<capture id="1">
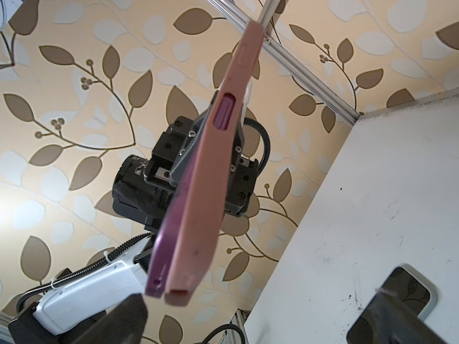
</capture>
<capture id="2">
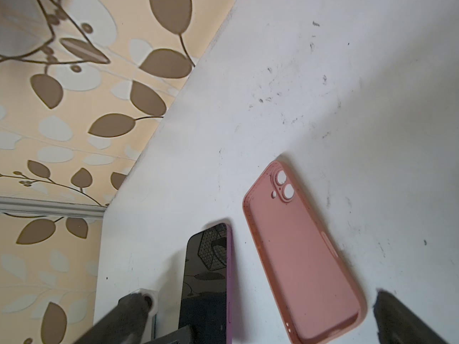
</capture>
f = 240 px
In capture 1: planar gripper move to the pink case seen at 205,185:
1.7 centimetres left and 4.9 centimetres up
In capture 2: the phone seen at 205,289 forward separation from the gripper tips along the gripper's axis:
13.0 centimetres
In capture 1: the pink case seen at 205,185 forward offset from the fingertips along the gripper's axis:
0.6 centimetres
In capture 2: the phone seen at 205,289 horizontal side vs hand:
Left
